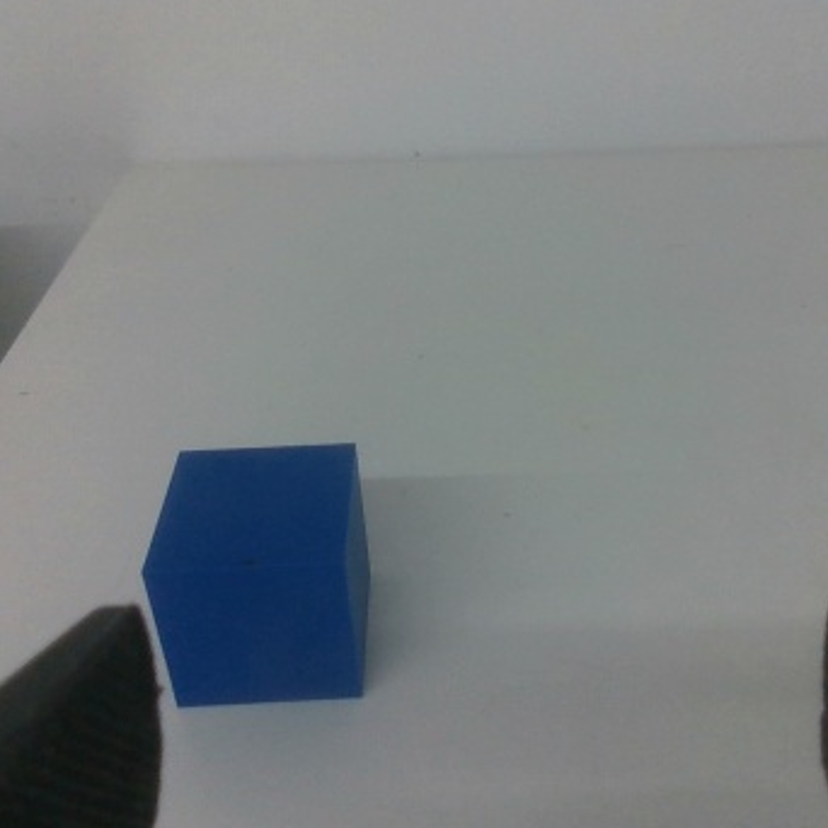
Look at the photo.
Question: Measure the sideways offset of the cube from the jaws. (in meters)
Answer: left by 0.053 m

Question: How far does the hand need to go straight ahead to be even with the cube? (in meters)
Answer: approximately 0.135 m

